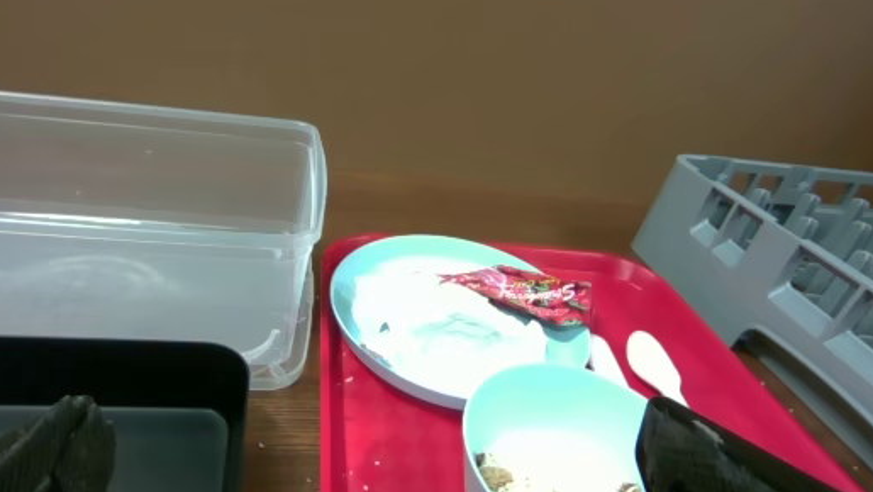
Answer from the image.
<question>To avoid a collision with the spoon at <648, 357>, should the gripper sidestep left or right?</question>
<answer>left</answer>
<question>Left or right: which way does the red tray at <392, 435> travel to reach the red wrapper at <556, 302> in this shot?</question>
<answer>right</answer>
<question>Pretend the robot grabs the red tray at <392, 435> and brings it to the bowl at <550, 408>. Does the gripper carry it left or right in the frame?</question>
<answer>right</answer>
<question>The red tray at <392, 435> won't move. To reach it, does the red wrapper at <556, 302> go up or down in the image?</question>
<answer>down</answer>
